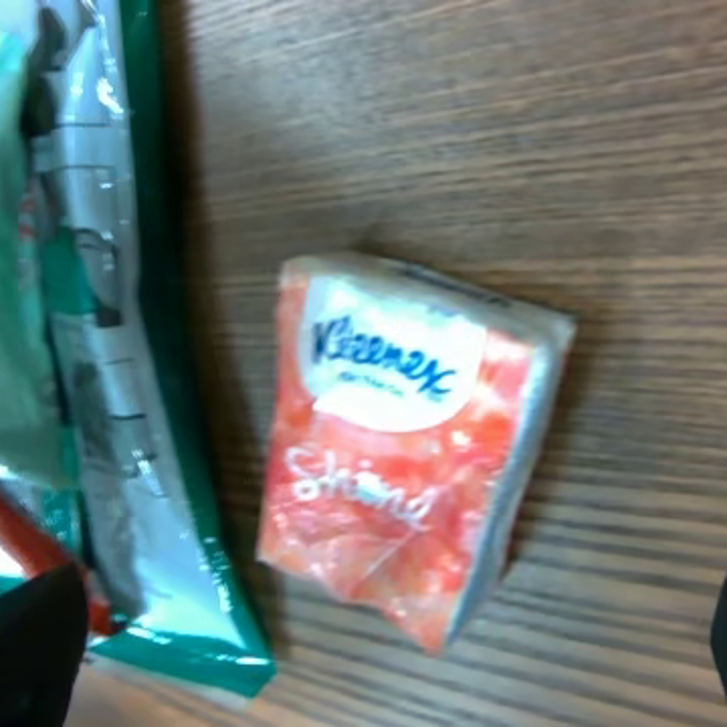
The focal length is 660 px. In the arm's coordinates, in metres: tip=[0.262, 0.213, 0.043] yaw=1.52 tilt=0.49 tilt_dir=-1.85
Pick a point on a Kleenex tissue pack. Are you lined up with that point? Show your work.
Kleenex tissue pack: pixel (406, 469)
Where the gripper would land: (475, 507)
Error right in the image ≈ -0.013 m
Error up in the image ≈ 0.004 m
Image right, in the arm's axes = (cos(yaw), sin(yaw)) = (cos(1.52), sin(1.52)) = (0.051, 0.999)
Image up, in the arm's axes = (-sin(yaw), cos(yaw)) = (-0.999, 0.051)
Move = error right * image right + error up * image up = -0.013 * (0.051, 0.999) + 0.004 * (-0.999, 0.051) = (-0.005, -0.013) m
New position = tip + move = (0.262, 0.213) + (-0.005, -0.013) = (0.257, 0.200) m
Length of the move = sqrt((-0.005)^2 + (-0.013)^2) = 0.014 m
Lined up (within 0.02 m)? 0.014 < 0.02, so yes
